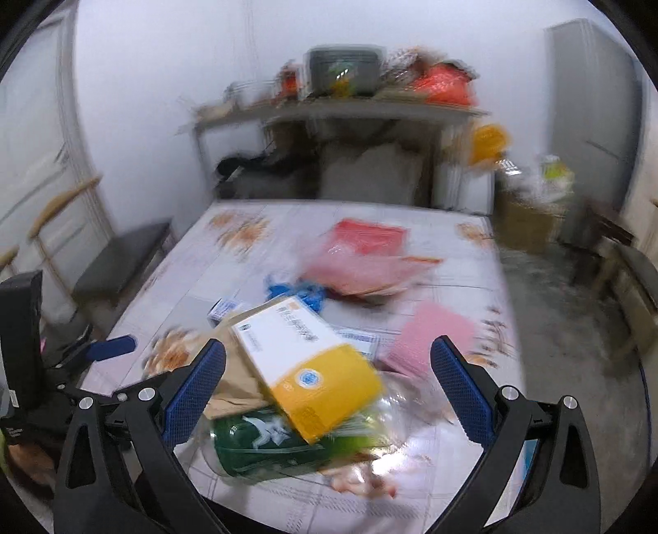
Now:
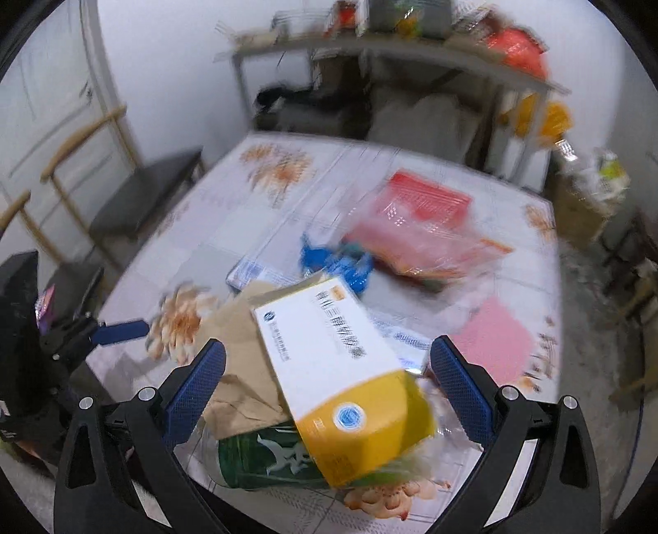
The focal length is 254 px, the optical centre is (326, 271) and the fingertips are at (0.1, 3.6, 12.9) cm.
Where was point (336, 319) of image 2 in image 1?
[294, 321]
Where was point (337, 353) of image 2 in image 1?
[297, 341]
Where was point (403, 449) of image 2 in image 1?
[360, 406]
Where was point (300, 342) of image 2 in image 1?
[269, 339]
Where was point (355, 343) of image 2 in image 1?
[310, 334]
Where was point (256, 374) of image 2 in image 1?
[240, 378]
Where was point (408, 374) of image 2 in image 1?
[350, 348]
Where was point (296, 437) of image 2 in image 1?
[275, 414]
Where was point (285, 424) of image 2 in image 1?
[266, 408]
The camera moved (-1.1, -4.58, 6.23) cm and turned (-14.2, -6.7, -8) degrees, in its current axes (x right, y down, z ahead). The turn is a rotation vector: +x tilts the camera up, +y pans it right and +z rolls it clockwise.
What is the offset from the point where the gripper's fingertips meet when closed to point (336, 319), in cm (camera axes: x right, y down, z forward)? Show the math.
Match in image 1: (294, 321)
Lens distortion: small
Without the rotation = (294, 321) rotated by (14.2, 6.7, 8) degrees = (322, 255)
Disparity in y = 255 − 319 = -64 px
Pixels from centre = 255 − 271 = -16 px
Depth = (focal length × move down − pixels from centre × move ahead) / disparity = (254 × (-4.58) − (-16) × 6.23) / (-64) = (-1163.32 − (-99.68)) / (-64) = -1063.64 / (-64) = 16.6 cm
Right of the camera = (x − centre x) × depth / focal length = (336 − 326) × 16.6 / 254 = 0.7 cm
Down from the camera = (y − centre y) × depth / focal length = (319 − 271) × 16.6 / 254 = 3.1 cm
Offset = (right, down, depth) − fingertips = (0.7, 3.1, 16.6) − (0.1, 3.6, 12.9) = (0.6, -0.5, 3.7) cm
Between the fingers? no
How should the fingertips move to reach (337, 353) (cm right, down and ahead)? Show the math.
Match in image 1: (297, 341)
Lens distortion: small
Without the rotation = (297, 341) rotated by (14.2, 6.7, 8) degrees = (323, 274)
Disparity in y = 274 − 353 = -79 px
Pixels from centre = 274 − 271 = 3 px
Depth = (focal length × move down − pixels from centre × move ahead) / disparity = (254 × (-4.58) − 3 × 6.23) / (-79) = (-1163.32 − 18.69) / (-79) = -1182.01 / (-79) = 15.0 cm
Right of the camera ≈ 0.7 cm
Down from the camera ≈ 5.0 cm
Offset = (right, down, depth) − fingertips = (0.7, 5.0, 15.0) − (0.1, 3.6, 12.9) = (0.6, 1.4, 2.1) cm
Between the fingers? no
